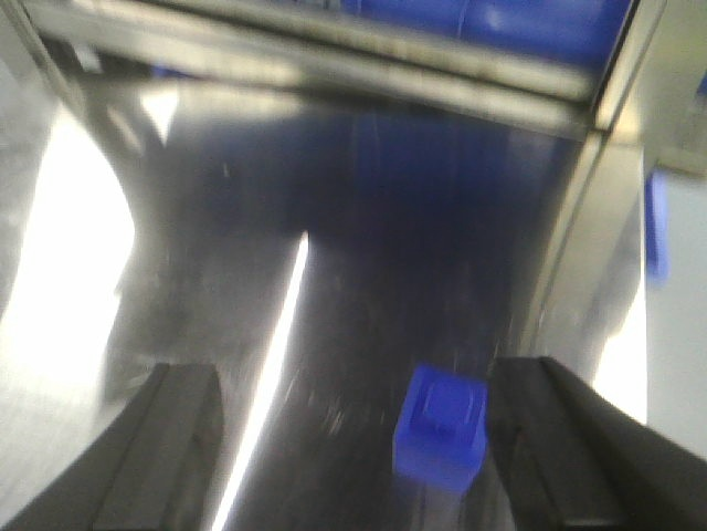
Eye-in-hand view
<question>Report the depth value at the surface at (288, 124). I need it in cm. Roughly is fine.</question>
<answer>roughly 52 cm</answer>
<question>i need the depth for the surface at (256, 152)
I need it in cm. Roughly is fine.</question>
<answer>roughly 50 cm</answer>
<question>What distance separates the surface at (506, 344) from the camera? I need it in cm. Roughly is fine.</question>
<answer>roughly 37 cm</answer>
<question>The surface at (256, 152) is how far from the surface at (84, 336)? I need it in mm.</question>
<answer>roughly 211 mm</answer>
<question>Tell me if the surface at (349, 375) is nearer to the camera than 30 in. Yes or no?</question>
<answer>yes</answer>
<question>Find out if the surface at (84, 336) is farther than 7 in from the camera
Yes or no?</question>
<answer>yes</answer>
